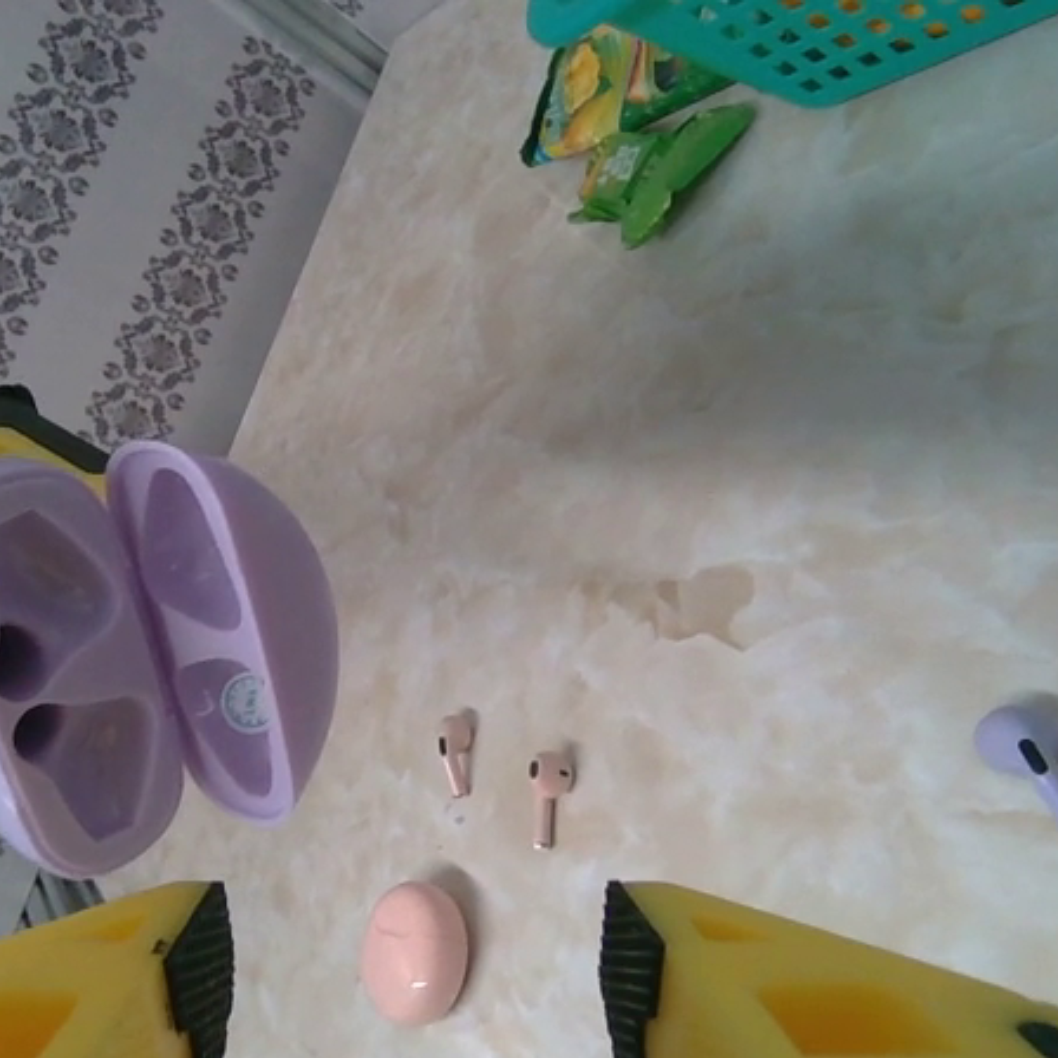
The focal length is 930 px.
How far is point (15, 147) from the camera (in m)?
0.692
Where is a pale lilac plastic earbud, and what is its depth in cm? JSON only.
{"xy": [1037, 761], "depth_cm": 19.4}
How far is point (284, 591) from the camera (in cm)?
10.3
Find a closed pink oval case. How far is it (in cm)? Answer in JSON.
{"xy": [416, 950], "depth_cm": 32.3}
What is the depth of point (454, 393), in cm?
48.2
